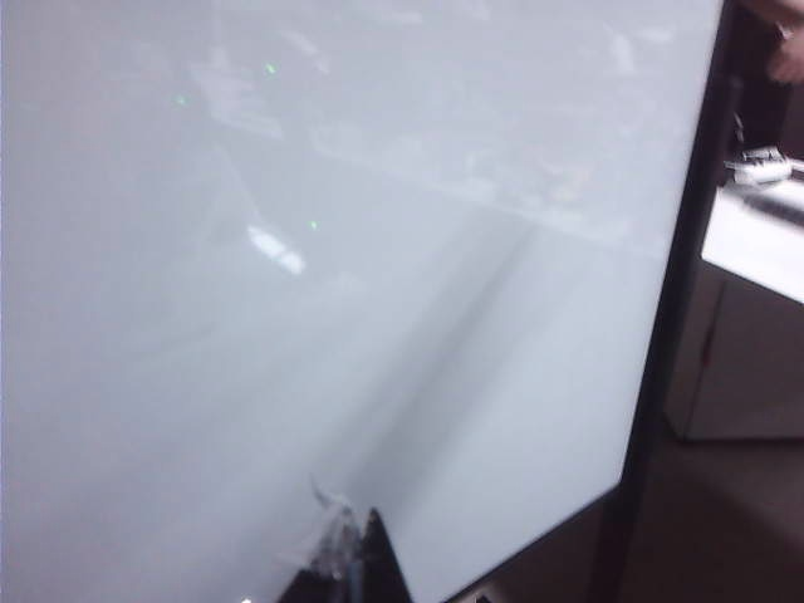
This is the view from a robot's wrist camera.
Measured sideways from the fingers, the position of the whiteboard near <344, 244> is 37 mm left.
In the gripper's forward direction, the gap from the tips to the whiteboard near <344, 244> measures 269 mm.
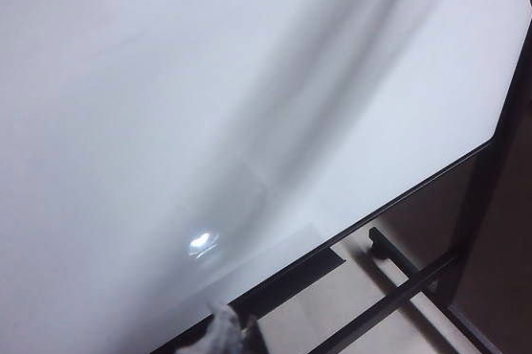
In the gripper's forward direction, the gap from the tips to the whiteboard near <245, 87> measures 269 mm.
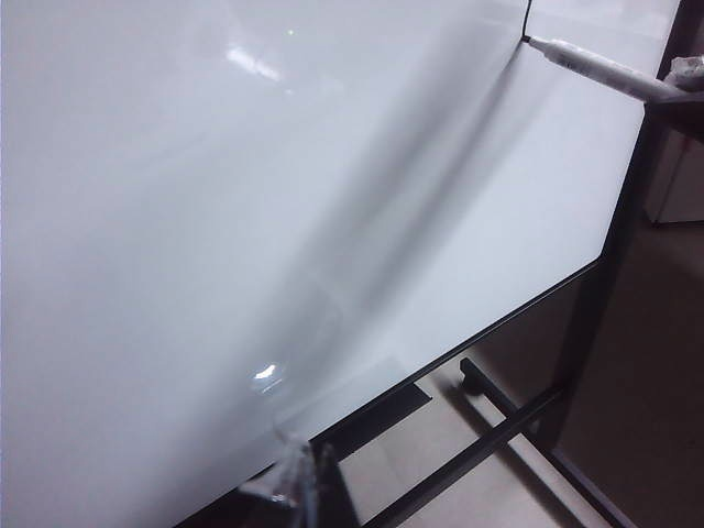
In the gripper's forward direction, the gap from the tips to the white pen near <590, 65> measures 298 mm.
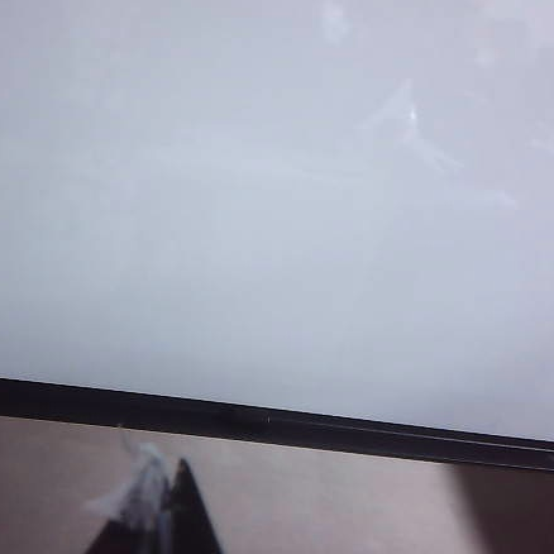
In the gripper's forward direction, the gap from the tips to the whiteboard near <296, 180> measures 321 mm.
